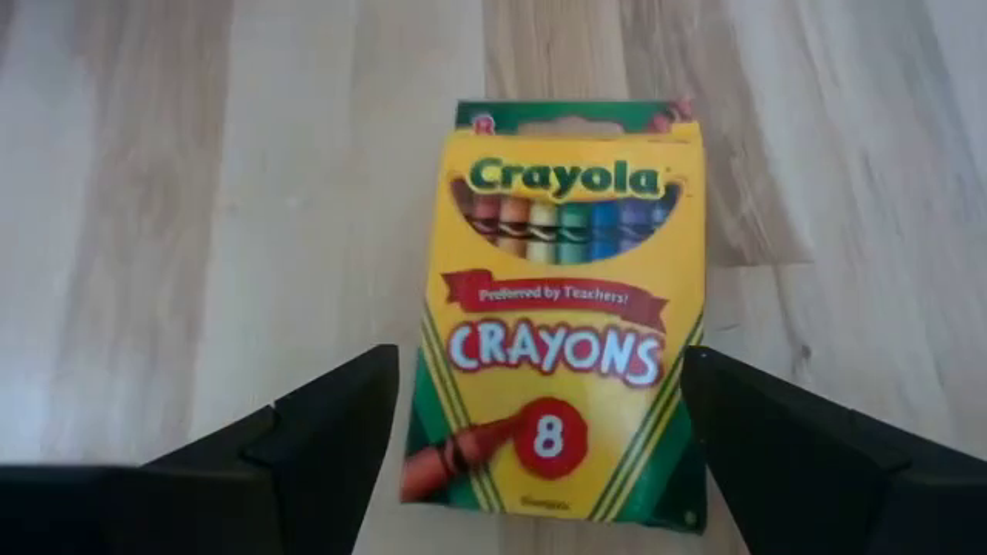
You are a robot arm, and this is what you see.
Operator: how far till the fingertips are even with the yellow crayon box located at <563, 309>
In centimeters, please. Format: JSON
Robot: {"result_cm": 1.6}
